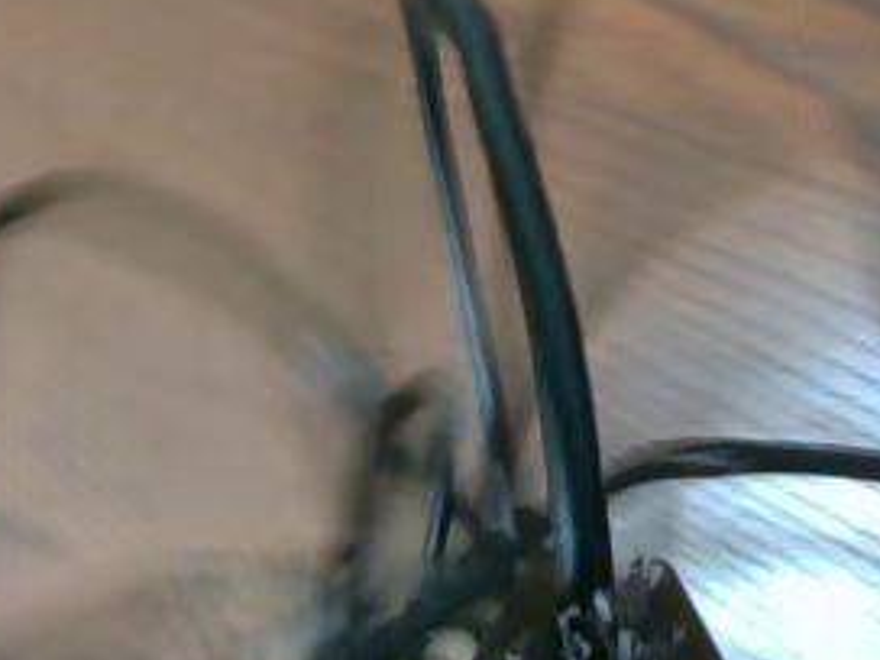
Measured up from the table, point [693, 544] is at 0 millimeters.
